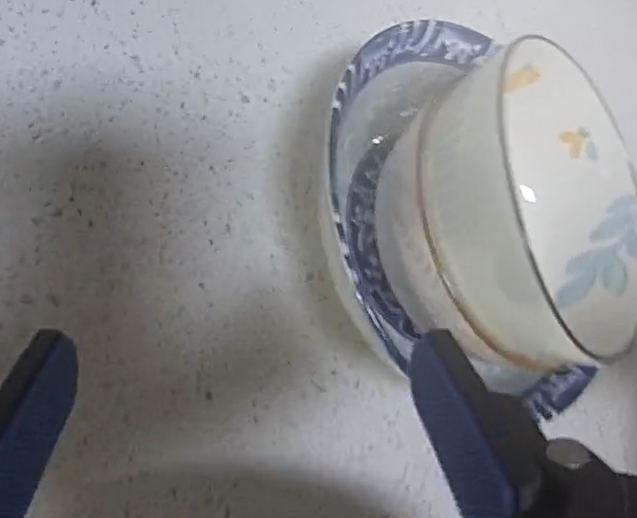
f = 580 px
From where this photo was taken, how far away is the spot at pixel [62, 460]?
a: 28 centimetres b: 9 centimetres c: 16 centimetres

c

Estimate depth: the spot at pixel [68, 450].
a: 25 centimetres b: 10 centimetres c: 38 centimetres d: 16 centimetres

d

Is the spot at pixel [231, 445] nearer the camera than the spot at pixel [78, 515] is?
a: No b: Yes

a

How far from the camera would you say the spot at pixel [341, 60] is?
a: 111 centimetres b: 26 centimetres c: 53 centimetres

b

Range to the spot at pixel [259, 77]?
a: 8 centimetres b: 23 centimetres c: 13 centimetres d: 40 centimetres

b

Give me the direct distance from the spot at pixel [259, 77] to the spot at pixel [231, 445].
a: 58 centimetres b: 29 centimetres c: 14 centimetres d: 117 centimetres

c

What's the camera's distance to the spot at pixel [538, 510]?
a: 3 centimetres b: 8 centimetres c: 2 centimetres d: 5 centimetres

b

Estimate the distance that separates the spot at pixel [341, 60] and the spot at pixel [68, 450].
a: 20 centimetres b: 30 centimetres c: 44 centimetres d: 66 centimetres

a

